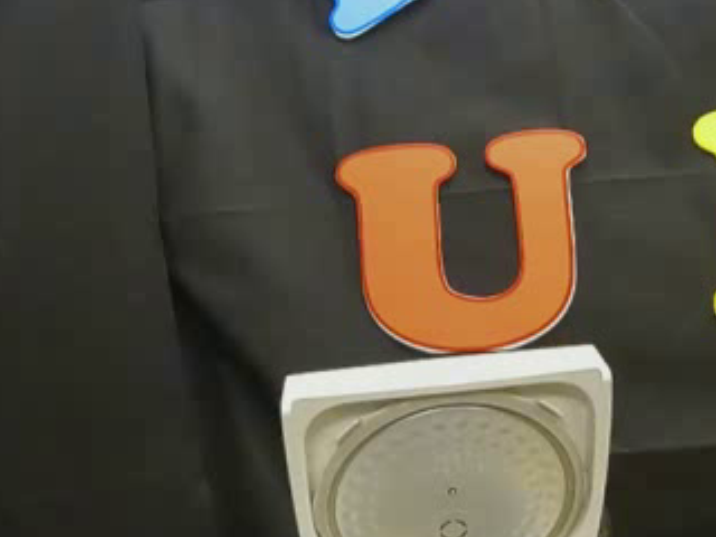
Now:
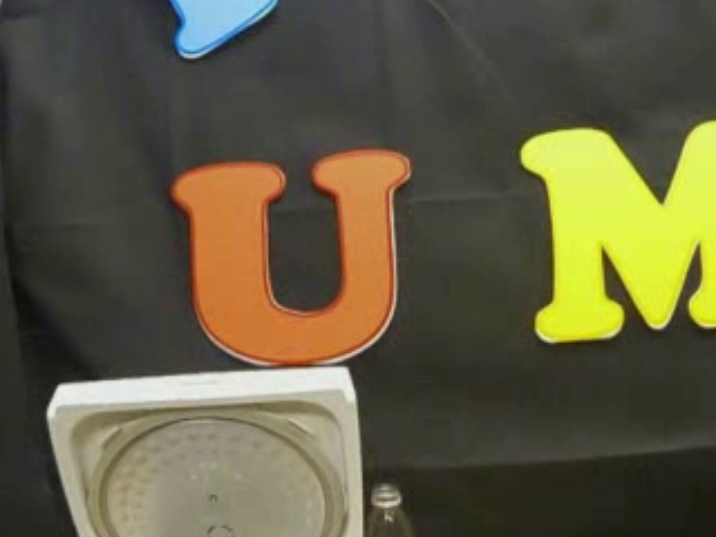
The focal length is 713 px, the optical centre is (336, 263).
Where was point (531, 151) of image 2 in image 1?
[703, 129]
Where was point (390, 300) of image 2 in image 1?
[569, 283]
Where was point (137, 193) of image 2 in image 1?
[298, 178]
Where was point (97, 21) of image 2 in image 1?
[241, 3]
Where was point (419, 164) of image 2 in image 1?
[594, 143]
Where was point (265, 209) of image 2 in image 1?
[436, 191]
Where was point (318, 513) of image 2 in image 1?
[556, 502]
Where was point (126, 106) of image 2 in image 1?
[280, 89]
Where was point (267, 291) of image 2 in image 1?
[441, 277]
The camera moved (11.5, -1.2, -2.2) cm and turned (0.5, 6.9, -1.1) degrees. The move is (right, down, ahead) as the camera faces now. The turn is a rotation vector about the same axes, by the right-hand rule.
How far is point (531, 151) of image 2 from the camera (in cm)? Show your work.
Match in image 1: (703, 129)
Lens distortion: too large to triangulate
Depth by eye ≈ 83.4 cm
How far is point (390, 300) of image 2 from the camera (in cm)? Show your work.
Match in image 1: (569, 283)
Lens distortion: too large to triangulate
Depth by eye ≈ 86.0 cm
